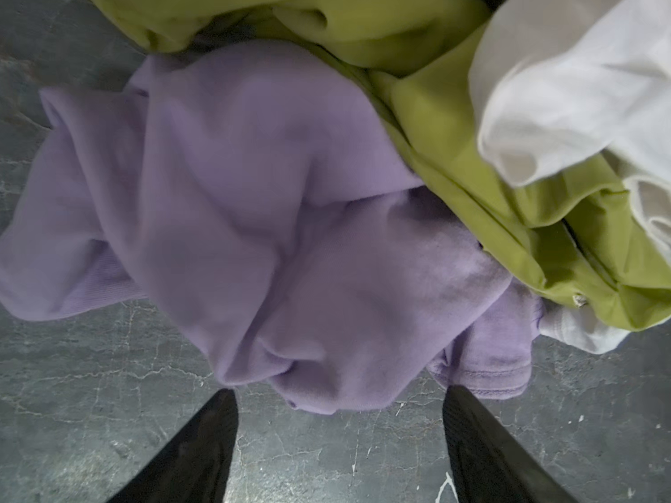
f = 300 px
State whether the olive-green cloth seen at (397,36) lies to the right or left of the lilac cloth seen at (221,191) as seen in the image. right
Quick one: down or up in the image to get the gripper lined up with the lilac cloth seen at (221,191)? up
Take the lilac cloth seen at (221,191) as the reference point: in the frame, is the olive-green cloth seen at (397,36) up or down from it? up
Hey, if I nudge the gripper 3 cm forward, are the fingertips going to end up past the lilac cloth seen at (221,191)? No
